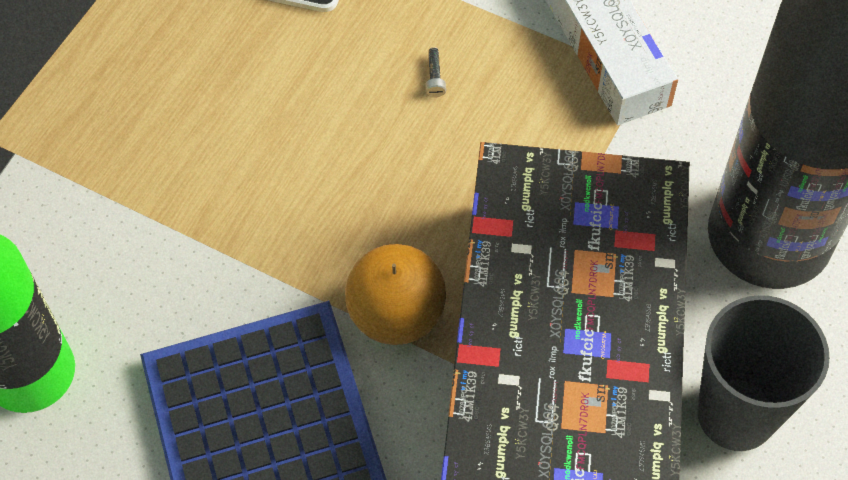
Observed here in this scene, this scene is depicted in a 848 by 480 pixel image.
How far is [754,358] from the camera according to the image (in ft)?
3.044

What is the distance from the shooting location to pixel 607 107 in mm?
1060

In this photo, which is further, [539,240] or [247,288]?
[247,288]

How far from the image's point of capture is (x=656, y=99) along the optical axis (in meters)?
1.044

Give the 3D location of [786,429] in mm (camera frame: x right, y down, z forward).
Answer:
(236, 123, 940)

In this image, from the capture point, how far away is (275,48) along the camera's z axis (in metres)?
1.090

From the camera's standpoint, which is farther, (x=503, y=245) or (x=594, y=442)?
(x=503, y=245)

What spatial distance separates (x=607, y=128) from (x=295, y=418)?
31.7 centimetres

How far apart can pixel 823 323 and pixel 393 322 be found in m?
0.294

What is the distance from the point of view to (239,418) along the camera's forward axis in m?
0.931

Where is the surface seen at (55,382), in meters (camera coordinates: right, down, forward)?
(-0.238, 0.092, 0.936)

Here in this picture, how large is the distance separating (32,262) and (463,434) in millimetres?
346

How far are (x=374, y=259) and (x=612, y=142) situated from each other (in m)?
0.218

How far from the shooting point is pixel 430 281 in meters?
0.933

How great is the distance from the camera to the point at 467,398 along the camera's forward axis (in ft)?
2.824

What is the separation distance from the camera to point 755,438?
2.968ft

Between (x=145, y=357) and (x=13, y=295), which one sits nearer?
(x=13, y=295)
